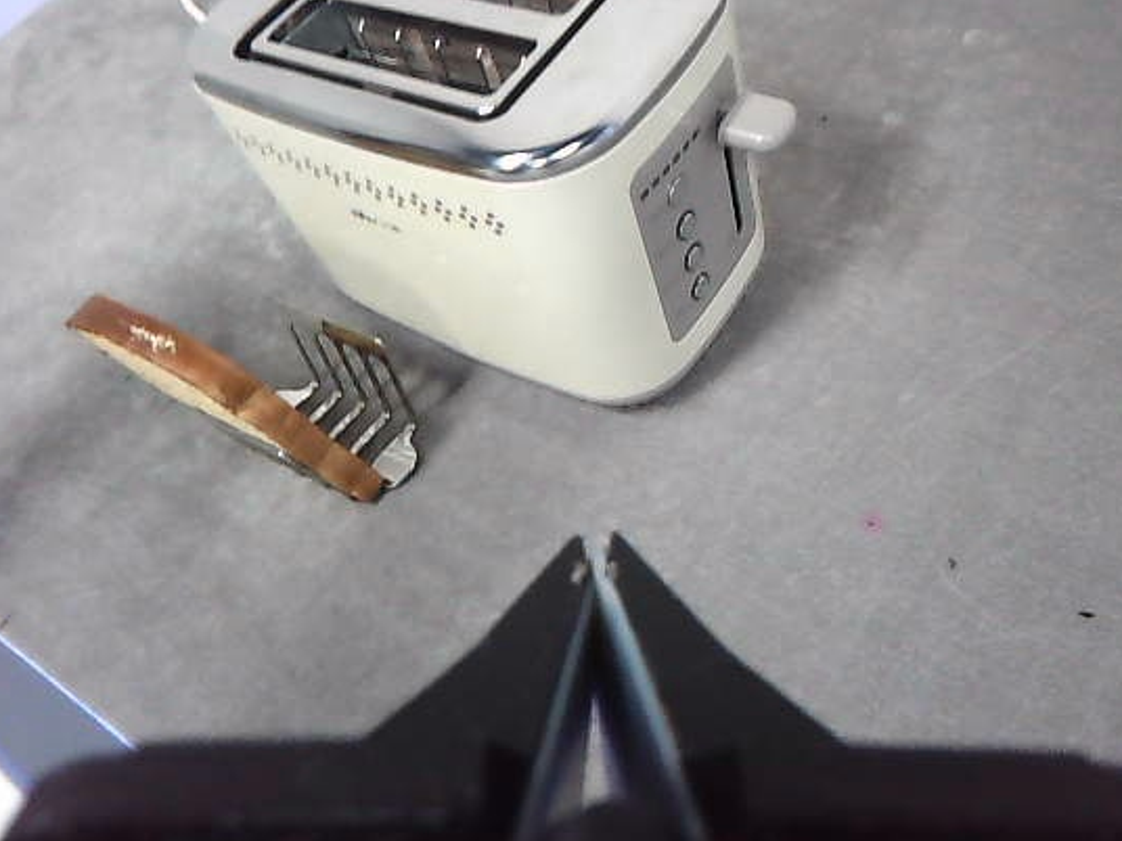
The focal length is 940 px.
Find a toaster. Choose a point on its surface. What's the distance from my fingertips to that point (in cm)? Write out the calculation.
Where the fingertips would meet: at (604, 603), depth: about 12.3 cm
Toaster: at (518, 151), depth: about 34.8 cm
Ahead = object depth - fingertip depth = 34.8 - 12.3 = 22.5 cm
Right of the fingertips: about -3.0 cm
Down from the fingertips: about -11.3 cm
Total distance = sqrt(ahead^2 + right^2 + down^2) = sqrt(22.5^2 + (-3.0)^2 + (-11.3)^2) = 25.4 cm
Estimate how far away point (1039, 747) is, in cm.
35.8
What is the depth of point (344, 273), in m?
0.525
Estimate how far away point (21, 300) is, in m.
0.655
